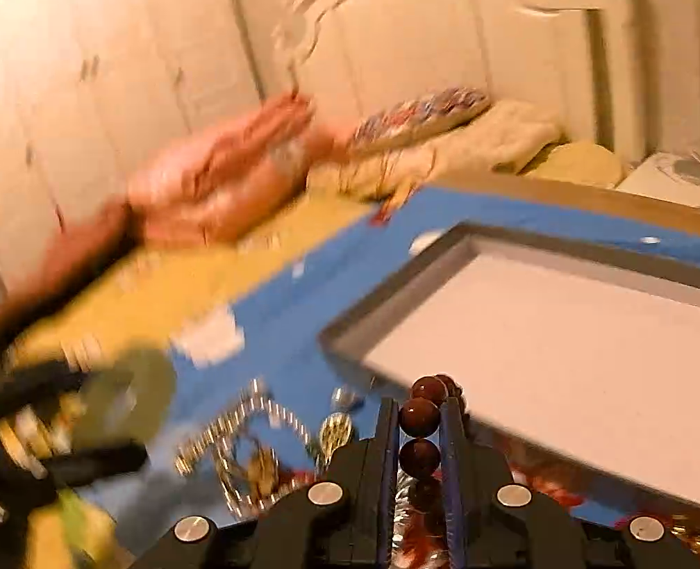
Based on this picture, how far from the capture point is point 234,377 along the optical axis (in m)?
0.320

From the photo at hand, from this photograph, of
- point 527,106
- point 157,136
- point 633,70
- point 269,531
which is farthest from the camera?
point 157,136

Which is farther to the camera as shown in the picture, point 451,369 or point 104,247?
point 104,247

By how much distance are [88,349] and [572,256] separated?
97.6 centimetres

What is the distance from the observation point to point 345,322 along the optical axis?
29.1 centimetres

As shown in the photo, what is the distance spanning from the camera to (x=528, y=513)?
2.59 inches

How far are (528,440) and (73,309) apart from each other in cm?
131.9

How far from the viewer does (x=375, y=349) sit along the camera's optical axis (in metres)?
0.295

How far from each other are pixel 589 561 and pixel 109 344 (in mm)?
974

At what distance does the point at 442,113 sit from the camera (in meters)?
0.945

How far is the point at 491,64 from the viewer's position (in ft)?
3.460

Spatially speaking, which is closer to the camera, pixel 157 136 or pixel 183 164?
pixel 183 164

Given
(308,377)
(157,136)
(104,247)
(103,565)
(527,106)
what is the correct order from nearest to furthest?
(103,565), (308,377), (527,106), (104,247), (157,136)

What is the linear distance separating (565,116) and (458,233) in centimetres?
86.5

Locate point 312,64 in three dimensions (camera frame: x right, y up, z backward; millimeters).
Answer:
(-193, 950, -1691)

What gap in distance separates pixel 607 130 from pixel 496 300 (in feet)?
2.970

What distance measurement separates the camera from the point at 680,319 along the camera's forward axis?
0.218 m

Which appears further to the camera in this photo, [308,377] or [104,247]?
[104,247]

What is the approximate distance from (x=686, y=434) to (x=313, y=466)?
20.5 cm

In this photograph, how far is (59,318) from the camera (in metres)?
1.093

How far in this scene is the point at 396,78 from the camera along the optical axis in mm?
1372

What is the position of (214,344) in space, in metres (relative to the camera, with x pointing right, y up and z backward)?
(-0.121, -0.052, -0.365)

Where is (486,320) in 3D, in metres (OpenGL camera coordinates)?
(0.094, -0.025, -0.284)
